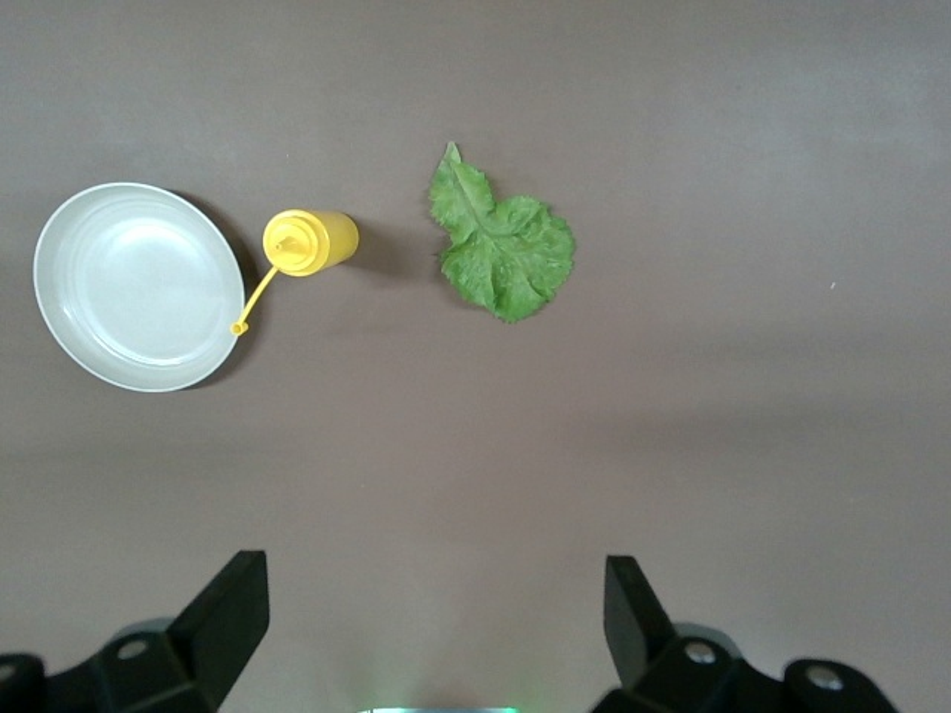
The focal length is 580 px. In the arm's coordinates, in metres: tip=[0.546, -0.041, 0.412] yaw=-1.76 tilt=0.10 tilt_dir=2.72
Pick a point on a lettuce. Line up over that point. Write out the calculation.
Lettuce: at (501, 245)
Spot straight below the gripper: (473, 331)
Gap right in the picture ≈ 0.028 m
Gap up in the picture ≈ 0.084 m
Picture right, in the arm's axes = (cos(yaw), sin(yaw)) = (cos(-1.76), sin(-1.76)) = (-0.188, -0.982)
Picture up, in the arm's axes = (-sin(yaw), cos(yaw)) = (0.982, -0.188)
Move = gap right * picture right + gap up * picture up = 0.028 * (-0.188, -0.982) + 0.084 * (0.982, -0.188) = (0.077, -0.043) m
New position = tip + move = (0.546, -0.041) + (0.077, -0.043) = (0.623, -0.084) m
Length of the move = sqrt(0.077^2 + (-0.043)^2) = 0.088 m
Lined up before the move (within 0.02 m)? 0.088 >= 0.02, so no
